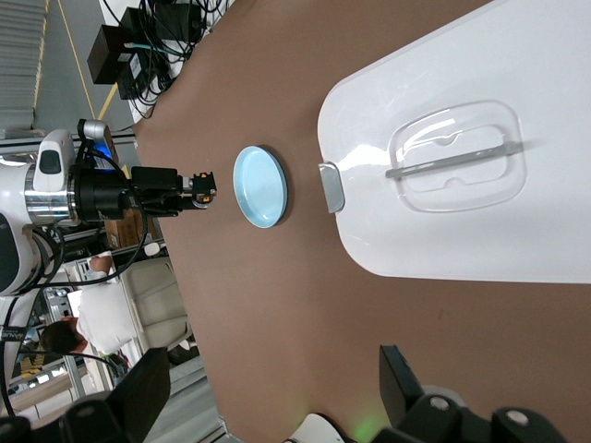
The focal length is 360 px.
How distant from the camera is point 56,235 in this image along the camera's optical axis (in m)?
0.465

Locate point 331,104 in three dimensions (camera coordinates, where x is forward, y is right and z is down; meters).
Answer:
(0.422, 0.039, -0.140)

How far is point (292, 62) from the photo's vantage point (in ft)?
2.187

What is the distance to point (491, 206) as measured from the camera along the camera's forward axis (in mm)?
322

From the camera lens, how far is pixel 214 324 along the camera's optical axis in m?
1.196

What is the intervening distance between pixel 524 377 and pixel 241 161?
66.7 cm

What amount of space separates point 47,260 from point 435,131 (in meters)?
0.477

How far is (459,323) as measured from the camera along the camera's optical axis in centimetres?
54.0

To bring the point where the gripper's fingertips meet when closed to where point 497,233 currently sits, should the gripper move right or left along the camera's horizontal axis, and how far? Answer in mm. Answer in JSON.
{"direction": "right", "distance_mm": 193}

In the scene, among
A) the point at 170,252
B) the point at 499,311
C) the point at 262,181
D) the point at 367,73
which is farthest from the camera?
the point at 170,252

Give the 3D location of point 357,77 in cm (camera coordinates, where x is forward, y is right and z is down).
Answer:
(38.8, 6.5, -15.8)

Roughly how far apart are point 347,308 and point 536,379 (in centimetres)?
32.6

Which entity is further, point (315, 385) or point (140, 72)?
point (140, 72)

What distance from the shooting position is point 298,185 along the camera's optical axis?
0.733 metres

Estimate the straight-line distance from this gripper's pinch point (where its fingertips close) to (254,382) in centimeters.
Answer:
102.1

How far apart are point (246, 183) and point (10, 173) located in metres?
0.496

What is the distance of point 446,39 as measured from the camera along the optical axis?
31.5cm

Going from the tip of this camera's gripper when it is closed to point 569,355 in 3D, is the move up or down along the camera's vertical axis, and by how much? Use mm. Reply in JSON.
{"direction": "down", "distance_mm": 106}

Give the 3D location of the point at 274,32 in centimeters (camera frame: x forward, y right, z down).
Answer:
(68.1, -4.4, -36.5)

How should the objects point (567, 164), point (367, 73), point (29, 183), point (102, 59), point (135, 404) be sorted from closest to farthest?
point (135, 404), point (567, 164), point (367, 73), point (29, 183), point (102, 59)

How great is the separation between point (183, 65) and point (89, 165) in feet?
2.058

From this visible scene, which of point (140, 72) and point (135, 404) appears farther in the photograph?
point (140, 72)

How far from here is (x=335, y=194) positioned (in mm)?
448

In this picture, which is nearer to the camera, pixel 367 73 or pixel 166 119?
pixel 367 73

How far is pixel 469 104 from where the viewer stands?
315mm

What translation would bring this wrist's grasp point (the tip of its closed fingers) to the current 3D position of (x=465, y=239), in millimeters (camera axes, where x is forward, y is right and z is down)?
(184, 175, -44)

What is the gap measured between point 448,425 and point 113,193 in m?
0.440
